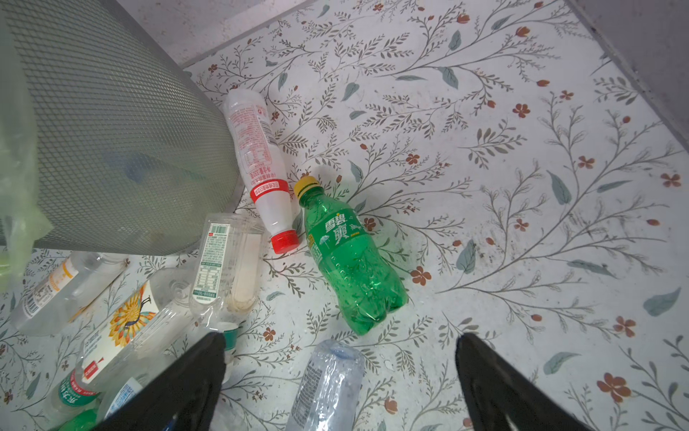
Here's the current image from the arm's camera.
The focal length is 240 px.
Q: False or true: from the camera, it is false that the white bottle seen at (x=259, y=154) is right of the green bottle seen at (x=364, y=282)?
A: true
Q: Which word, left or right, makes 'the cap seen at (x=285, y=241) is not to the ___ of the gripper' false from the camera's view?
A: left
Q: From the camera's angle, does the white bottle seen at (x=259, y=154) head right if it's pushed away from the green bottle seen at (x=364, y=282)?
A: no
